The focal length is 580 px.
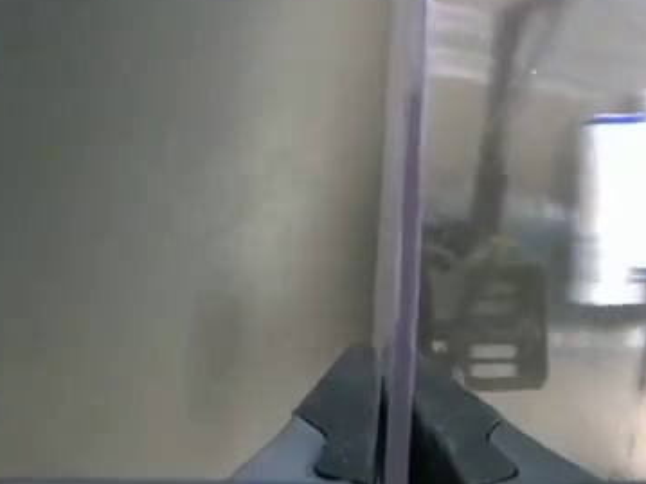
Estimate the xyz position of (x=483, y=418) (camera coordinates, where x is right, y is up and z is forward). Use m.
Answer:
(0.021, -0.023, 0.073)

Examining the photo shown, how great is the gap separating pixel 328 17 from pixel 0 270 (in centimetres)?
12.7

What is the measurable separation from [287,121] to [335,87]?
0.017 meters

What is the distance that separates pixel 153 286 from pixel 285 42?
0.082m

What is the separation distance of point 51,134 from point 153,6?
1.95 inches

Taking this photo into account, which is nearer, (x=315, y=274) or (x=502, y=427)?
(x=502, y=427)

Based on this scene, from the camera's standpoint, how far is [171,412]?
6.93 inches

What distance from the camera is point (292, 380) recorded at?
0.170 meters

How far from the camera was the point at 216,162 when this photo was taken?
0.173m

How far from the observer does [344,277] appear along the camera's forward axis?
16.7cm

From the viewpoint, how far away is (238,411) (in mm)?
173

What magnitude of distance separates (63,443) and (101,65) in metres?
0.117

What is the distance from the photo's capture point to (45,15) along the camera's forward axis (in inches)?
7.00

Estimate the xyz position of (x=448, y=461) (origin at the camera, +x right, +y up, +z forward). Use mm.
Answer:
(14, -24, 63)

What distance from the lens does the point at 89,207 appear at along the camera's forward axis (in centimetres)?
17.9

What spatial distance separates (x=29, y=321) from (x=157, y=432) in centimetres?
5.4

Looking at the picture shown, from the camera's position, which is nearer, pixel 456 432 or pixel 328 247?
pixel 456 432

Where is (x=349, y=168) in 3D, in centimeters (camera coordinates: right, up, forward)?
(0.8, 2.1, 16.7)

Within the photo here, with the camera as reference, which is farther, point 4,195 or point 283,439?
point 4,195

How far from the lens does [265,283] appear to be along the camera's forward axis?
6.77 inches

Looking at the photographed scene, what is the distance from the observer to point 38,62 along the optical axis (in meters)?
0.179
